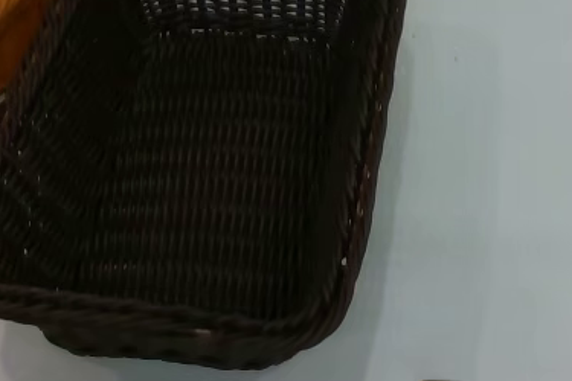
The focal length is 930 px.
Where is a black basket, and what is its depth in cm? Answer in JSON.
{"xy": [188, 137], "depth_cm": 59.6}
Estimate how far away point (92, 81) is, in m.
0.576
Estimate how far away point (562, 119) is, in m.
0.612
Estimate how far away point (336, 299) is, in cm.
43.1
